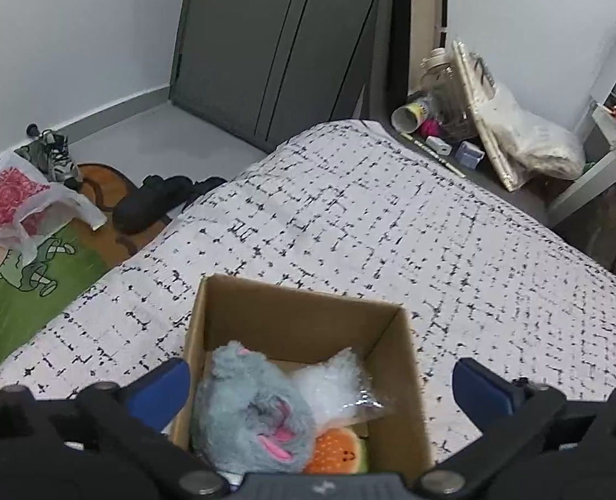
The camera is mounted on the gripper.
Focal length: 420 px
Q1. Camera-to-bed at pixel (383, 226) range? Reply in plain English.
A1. 53.8 centimeters from the camera.

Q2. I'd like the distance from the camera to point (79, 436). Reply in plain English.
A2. Looks like 7.5 centimeters.

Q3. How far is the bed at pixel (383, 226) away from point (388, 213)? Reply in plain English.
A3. Close to 3.3 centimeters.

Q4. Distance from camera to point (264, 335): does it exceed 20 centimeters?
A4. Yes

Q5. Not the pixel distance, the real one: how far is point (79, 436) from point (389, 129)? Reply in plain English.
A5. Approximately 87.3 centimeters.

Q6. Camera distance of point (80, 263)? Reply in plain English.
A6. 90.6 centimeters, roughly.

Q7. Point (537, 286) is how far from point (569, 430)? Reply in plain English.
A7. Close to 54.1 centimeters.

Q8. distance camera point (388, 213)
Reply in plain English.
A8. That's 56.1 centimeters.

